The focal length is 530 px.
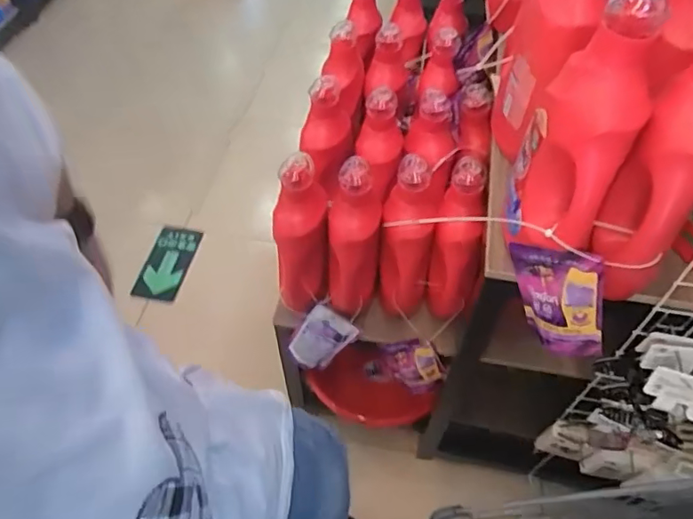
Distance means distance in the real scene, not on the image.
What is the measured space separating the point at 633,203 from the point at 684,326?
229 millimetres

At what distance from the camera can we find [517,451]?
4.274ft

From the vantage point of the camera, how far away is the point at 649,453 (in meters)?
0.939

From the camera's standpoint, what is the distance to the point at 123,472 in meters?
0.241

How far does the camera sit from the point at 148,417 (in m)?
0.258

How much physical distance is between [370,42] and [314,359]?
0.734 metres

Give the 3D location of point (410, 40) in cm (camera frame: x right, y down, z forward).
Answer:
(14.8, -51.1, 124.3)

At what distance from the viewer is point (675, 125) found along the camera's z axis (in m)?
0.502

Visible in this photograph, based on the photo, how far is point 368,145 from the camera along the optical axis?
0.979 m

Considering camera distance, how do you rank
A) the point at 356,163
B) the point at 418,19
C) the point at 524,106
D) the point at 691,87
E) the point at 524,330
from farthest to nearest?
the point at 418,19
the point at 524,330
the point at 356,163
the point at 524,106
the point at 691,87

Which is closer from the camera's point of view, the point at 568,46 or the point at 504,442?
the point at 568,46

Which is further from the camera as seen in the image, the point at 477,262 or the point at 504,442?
the point at 504,442

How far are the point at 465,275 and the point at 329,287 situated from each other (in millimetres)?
243

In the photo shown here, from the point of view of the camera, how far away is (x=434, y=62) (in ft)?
3.635

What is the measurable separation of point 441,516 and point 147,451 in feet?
1.750

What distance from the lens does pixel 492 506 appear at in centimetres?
129.0

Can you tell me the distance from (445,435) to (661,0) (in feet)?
3.717

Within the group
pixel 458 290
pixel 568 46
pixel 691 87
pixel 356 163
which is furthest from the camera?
pixel 458 290

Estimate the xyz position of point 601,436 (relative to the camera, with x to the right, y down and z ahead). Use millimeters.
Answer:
(416, 288, 867)

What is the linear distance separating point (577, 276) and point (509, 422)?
0.816 metres

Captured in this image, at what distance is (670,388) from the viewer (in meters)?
0.645

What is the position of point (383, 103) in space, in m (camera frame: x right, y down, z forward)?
(0.065, -0.276, 0.943)

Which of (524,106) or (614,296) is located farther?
(524,106)
